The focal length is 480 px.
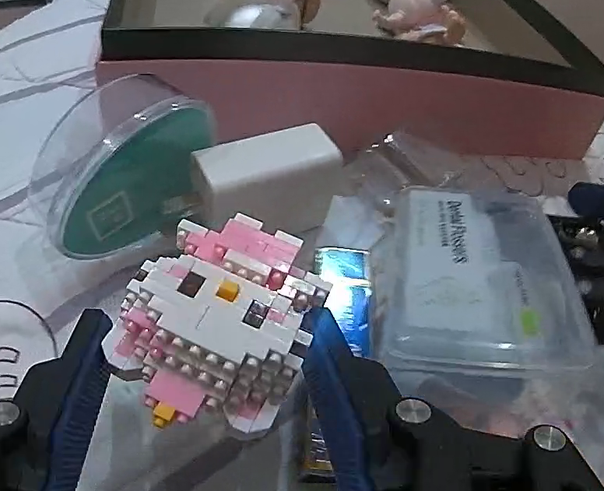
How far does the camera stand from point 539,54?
27.8cm

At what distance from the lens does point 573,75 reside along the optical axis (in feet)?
0.691

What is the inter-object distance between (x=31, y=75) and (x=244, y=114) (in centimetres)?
12.5

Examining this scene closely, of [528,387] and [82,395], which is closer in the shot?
[82,395]

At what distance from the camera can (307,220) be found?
0.580 feet

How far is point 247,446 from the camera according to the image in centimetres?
12.7

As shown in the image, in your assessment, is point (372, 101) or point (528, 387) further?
point (372, 101)

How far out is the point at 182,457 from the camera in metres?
0.121

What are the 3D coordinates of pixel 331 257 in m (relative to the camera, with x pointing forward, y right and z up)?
(0.163, 0.010, -0.004)

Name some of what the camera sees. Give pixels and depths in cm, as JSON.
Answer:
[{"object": "pink-and-white brick cat", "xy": [217, 320], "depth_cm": 9.8}, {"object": "pink box", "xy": [353, 90], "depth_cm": 19.2}, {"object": "white charger", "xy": [264, 172], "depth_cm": 15.1}]

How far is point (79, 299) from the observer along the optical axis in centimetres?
14.4

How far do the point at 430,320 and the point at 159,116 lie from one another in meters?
0.099

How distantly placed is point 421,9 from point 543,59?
3.62 inches

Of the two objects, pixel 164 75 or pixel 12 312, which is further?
pixel 164 75

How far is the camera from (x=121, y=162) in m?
0.136

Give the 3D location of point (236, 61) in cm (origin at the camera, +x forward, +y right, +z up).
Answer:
(17.2, -2.4, 7.0)

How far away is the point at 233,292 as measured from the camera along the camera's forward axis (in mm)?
102

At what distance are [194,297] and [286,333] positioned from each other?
0.069 ft
